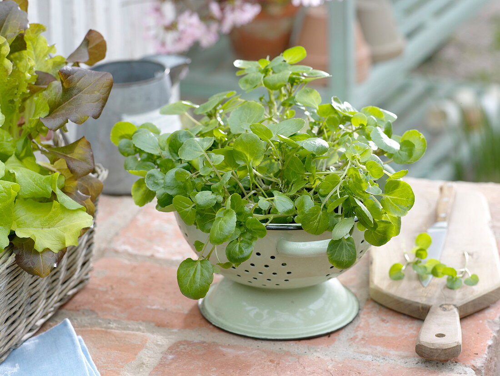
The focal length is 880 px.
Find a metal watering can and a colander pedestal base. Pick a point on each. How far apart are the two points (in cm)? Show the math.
Metal watering can: pixel (132, 108), depth ≈ 109.1 cm
Colander pedestal base: pixel (279, 309), depth ≈ 83.6 cm
Offset in the image plane ≈ 27.7 cm
Depth offset = 109.1 - 83.6 = 25.5 cm
Total distance = √(offset in the image plane² + depth offset²) = √(27.7² + 25.5²) = 37.7 cm
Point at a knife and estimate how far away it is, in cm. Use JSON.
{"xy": [439, 227], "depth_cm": 97.0}
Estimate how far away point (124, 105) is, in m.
1.087
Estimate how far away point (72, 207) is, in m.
0.772
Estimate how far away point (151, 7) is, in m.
1.435
